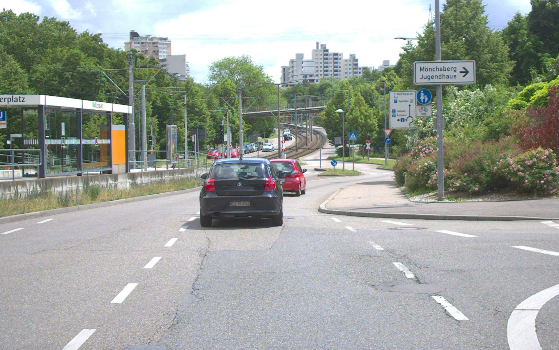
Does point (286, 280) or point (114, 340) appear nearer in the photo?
point (114, 340)

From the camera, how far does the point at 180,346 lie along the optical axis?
26.9 feet

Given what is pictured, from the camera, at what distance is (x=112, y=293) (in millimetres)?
10980

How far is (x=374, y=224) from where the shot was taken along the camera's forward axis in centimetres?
2120

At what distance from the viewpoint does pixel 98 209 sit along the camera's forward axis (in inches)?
1073

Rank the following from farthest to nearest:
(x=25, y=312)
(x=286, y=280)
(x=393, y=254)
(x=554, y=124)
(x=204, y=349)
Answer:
1. (x=554, y=124)
2. (x=393, y=254)
3. (x=286, y=280)
4. (x=25, y=312)
5. (x=204, y=349)

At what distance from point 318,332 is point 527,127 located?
21.2m

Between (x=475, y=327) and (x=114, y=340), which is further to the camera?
(x=475, y=327)

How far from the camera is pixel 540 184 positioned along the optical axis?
25214mm

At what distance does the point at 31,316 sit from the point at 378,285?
4340mm

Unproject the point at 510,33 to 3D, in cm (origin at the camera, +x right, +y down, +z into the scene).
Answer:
(1239, -725, 5297)

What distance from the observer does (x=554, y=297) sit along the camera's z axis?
10724 millimetres

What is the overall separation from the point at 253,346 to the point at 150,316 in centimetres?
179

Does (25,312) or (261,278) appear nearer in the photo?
(25,312)

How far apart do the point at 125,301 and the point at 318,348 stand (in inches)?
127

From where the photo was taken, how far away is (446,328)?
29.6 feet

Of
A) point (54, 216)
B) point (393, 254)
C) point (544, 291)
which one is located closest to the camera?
point (544, 291)

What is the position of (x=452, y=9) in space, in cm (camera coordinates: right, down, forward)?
(927, -855, 5307)

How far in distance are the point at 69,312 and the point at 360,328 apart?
291 cm

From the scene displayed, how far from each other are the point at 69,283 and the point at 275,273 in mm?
2668

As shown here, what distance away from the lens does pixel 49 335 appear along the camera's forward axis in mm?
8567

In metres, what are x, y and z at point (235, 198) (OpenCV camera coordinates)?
(-0.83, 0.52, 19.52)

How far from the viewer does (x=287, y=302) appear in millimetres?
10636
